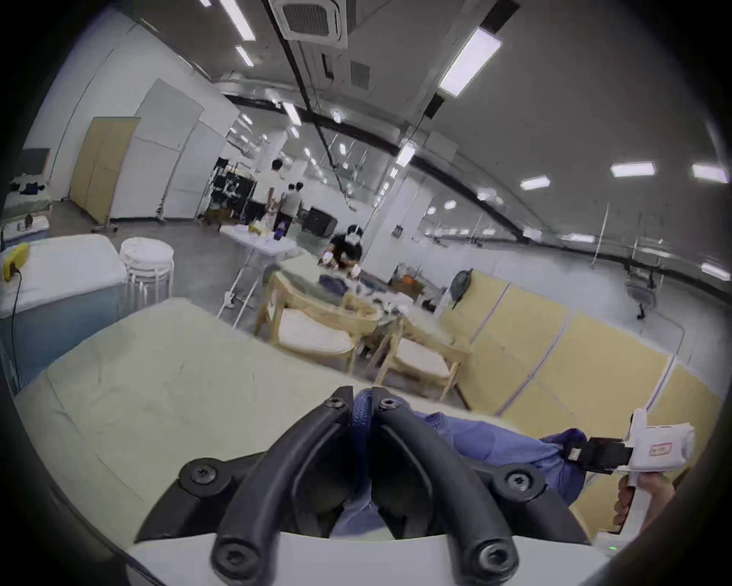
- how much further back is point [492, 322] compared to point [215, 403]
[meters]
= 1.9
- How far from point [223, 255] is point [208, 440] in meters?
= 3.1
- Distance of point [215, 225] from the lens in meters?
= 3.8
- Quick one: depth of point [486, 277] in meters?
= 2.8
